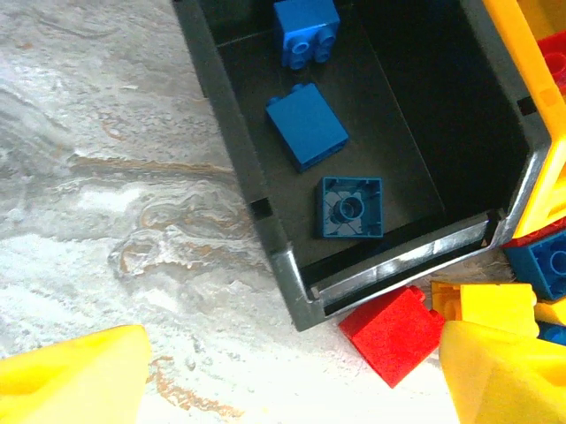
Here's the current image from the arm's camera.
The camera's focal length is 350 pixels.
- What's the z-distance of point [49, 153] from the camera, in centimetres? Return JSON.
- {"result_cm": 20}
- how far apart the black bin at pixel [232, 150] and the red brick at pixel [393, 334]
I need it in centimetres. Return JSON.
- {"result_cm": 12}
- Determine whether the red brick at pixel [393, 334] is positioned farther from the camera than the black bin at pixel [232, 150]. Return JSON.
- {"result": true}
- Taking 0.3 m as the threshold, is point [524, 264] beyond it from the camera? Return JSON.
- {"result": false}
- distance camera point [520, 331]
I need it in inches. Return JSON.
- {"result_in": 7}
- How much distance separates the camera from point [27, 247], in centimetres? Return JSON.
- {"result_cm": 19}
